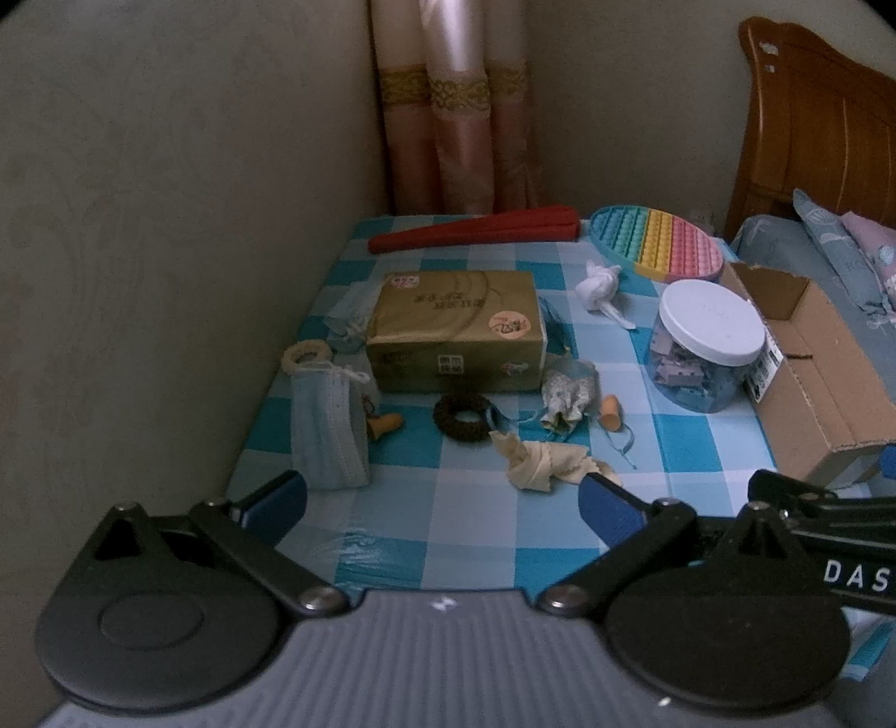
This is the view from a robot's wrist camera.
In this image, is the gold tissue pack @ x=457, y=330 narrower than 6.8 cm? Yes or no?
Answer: No
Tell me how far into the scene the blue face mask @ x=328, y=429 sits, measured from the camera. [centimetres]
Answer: 27.2 cm
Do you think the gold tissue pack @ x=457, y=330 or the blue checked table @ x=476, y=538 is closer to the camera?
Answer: The blue checked table
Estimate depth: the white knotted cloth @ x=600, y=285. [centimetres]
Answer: 38.5 cm
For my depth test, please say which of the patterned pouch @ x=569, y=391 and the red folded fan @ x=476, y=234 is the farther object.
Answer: The red folded fan
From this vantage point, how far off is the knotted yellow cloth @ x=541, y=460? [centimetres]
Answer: 27.3 cm
